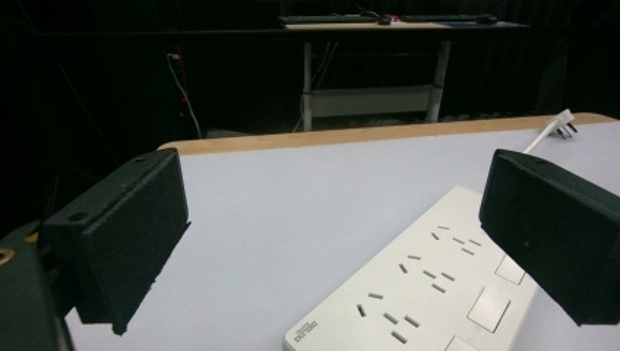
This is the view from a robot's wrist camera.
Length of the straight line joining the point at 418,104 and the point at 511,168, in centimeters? around 204 cm
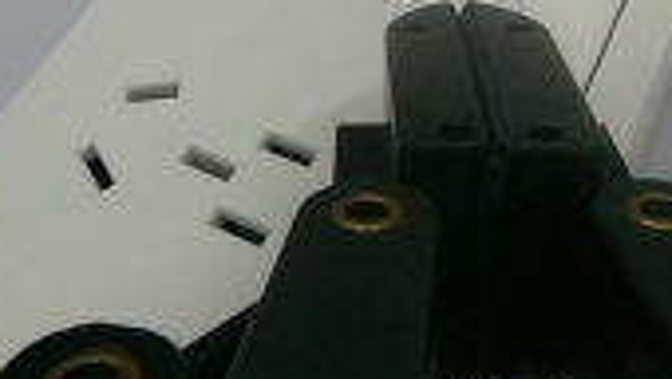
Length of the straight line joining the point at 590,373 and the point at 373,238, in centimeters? around 3 cm
